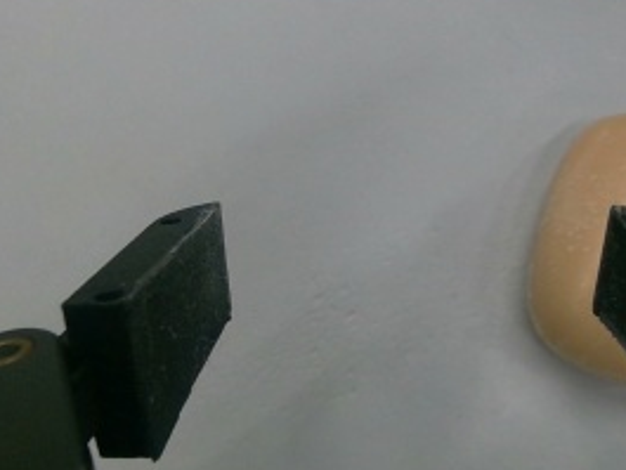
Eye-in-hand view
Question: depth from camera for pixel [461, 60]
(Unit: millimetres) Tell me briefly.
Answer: Pixel [461, 60] sits 207 mm from the camera.

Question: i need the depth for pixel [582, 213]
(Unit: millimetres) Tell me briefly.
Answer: Looking through the camera, pixel [582, 213] is about 148 mm away.

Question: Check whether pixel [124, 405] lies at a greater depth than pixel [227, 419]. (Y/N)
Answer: N

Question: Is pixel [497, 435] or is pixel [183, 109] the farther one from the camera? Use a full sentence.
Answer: Between pixel [497, 435] and pixel [183, 109], the one lying at greater depth is pixel [183, 109].

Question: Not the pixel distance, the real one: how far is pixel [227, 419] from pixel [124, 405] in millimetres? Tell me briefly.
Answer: Going straight from pixel [227, 419] to pixel [124, 405] covers 86 mm.

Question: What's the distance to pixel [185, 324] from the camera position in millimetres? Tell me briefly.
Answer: The picture puts pixel [185, 324] at a depth of 89 mm.

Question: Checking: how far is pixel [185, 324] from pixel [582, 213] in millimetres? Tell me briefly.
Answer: distance from pixel [185, 324] to pixel [582, 213] is roughly 121 mm

